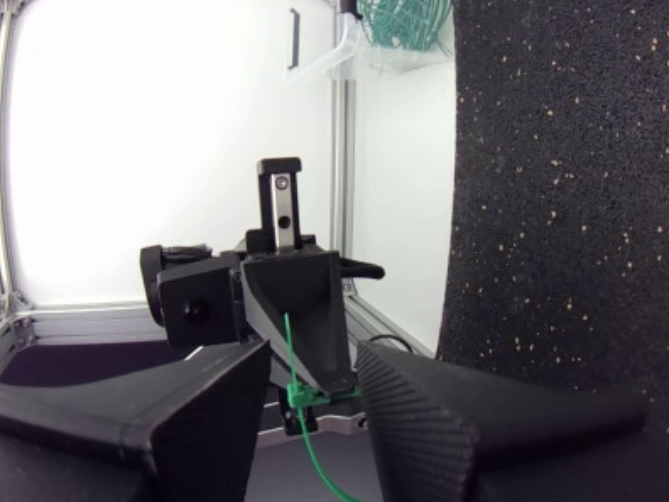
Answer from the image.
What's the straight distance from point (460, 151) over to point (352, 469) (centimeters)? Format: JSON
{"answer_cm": 150.6}
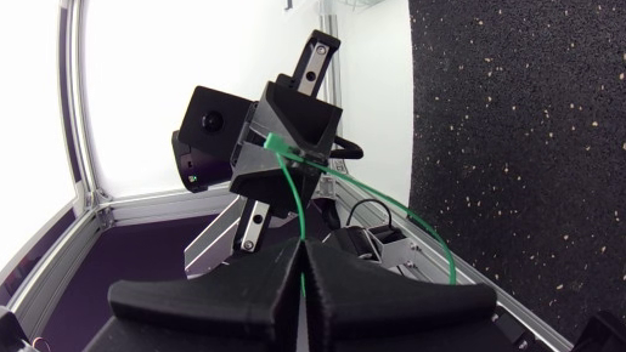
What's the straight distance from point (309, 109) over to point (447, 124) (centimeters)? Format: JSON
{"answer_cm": 29.8}
